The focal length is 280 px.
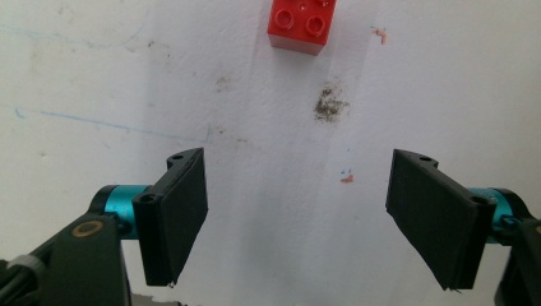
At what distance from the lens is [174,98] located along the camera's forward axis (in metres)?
0.192

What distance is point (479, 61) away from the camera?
17.7cm

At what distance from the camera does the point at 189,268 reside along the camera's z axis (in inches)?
8.49

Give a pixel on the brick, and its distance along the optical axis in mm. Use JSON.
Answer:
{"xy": [301, 23], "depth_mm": 141}

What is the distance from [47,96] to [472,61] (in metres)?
0.290

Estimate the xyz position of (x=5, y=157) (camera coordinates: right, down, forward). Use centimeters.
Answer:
(-19.8, 0.3, 20.6)

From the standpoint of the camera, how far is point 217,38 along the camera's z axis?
0.599 feet

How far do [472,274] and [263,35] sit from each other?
0.165 m

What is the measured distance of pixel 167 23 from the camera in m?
0.183

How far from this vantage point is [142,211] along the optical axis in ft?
0.219

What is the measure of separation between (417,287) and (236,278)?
138 millimetres

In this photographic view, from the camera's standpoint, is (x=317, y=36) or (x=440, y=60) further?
(x=440, y=60)

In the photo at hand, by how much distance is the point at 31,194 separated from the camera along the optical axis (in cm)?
21.1

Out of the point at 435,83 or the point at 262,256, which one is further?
the point at 262,256

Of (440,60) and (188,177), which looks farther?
(440,60)

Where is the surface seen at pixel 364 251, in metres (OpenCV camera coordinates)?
(0.070, 0.073, 0.205)

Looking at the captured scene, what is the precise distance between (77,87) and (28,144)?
59 mm

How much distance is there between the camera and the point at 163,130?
0.196 metres
